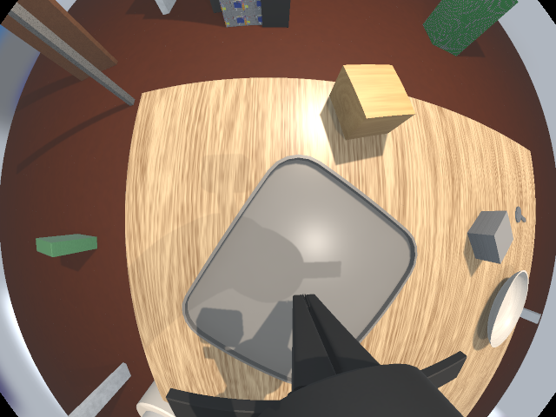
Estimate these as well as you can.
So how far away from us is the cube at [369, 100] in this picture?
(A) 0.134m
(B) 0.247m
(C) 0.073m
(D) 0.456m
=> (A)
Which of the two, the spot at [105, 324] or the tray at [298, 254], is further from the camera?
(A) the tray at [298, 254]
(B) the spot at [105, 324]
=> (B)
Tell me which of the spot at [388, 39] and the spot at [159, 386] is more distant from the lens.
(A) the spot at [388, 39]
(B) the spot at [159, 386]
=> (A)
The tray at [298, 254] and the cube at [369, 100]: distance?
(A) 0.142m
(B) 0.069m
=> (A)
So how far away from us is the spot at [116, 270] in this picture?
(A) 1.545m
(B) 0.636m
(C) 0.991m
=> (C)
